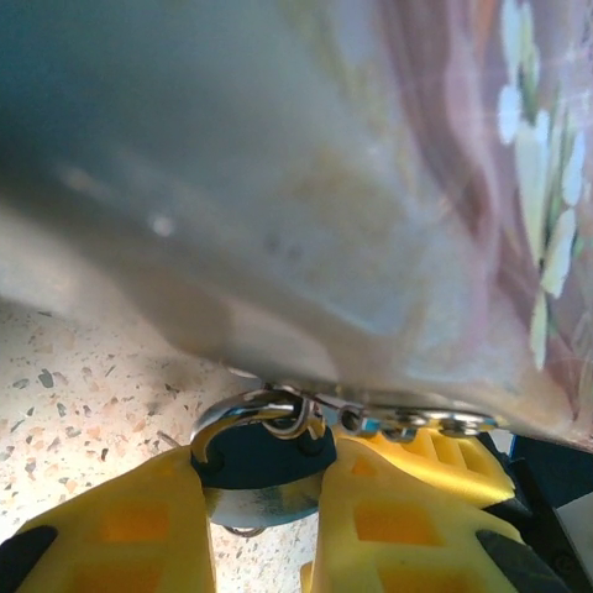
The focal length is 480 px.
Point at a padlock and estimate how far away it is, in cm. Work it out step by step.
Position in the image: (262, 447)
Opposite edges: (202, 479), (331, 436)
Size in pixels = √((331 − 202)² + (479 − 436)²) = 136 px
Actual size ≈ 2.4 cm
Depth = focal length × actual size / size in pixels = 480 × 2.4 / 136 = 8.5 cm
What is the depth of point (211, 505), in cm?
6.7
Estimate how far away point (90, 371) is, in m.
0.123
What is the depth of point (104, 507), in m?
0.067
